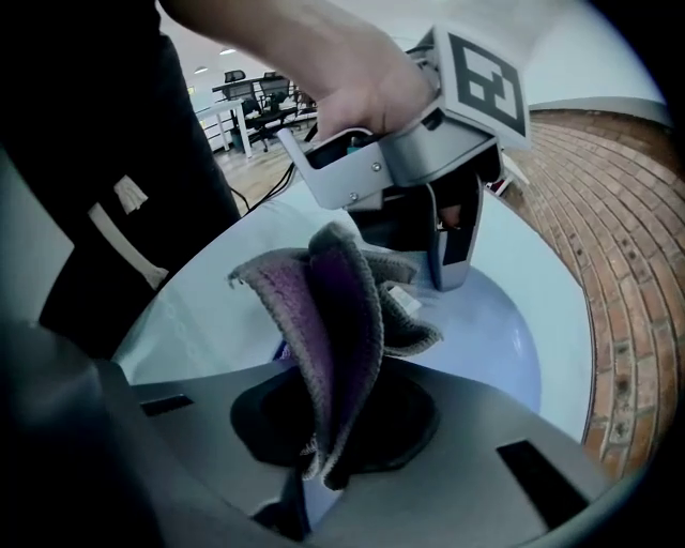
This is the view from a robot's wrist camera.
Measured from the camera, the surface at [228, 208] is 0.218 m away.
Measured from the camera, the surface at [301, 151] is 0.075 m away.
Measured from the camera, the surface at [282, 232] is 0.168 m away.
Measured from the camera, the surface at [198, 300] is 0.125 m away.
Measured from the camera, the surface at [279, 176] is 1.450 m away.
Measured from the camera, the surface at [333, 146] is 0.079 m away.
